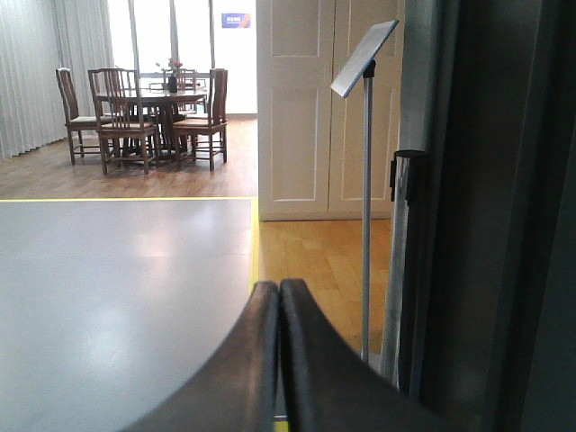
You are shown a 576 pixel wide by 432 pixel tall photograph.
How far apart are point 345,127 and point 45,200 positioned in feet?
7.36

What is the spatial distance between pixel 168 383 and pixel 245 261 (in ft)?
2.84

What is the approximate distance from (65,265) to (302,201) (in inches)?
53.92

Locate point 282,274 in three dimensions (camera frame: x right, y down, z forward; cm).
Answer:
(2.8, 36.9, 212.9)

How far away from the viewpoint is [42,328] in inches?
70.58

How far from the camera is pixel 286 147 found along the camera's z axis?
267.0cm

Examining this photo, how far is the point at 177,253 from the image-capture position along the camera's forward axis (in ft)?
7.87

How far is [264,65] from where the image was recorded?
2.52 metres

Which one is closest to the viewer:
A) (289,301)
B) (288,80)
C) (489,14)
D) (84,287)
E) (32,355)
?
(289,301)

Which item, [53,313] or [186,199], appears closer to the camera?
[53,313]

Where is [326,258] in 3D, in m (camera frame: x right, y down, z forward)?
(0.256, 0.313, 2.281)

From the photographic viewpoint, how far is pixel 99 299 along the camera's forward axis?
1.98 meters

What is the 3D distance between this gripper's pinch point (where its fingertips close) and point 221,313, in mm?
1801

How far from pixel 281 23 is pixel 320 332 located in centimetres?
256.3

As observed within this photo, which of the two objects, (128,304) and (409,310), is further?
(128,304)

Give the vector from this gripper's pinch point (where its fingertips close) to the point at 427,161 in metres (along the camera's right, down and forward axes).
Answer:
(0.309, -0.104, 0.790)

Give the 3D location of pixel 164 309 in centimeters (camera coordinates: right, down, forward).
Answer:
(-47.5, 47.3, 189.8)

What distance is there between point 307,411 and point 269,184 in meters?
2.67

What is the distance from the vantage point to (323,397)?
66 millimetres

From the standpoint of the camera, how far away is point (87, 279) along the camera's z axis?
215.6 centimetres

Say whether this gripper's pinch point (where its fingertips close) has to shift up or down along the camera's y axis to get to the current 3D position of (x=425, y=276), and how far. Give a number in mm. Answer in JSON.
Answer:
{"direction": "down", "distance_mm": 143}

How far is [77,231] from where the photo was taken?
272.3 cm

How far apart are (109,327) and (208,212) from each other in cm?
126.4

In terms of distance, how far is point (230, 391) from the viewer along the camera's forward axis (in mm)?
69

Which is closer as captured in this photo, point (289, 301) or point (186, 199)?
point (289, 301)

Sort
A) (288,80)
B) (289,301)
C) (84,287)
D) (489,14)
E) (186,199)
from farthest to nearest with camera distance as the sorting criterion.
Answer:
(186,199), (288,80), (84,287), (489,14), (289,301)

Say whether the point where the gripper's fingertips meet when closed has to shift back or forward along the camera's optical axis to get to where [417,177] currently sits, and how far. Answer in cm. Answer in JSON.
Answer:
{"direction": "forward", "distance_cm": 79.3}
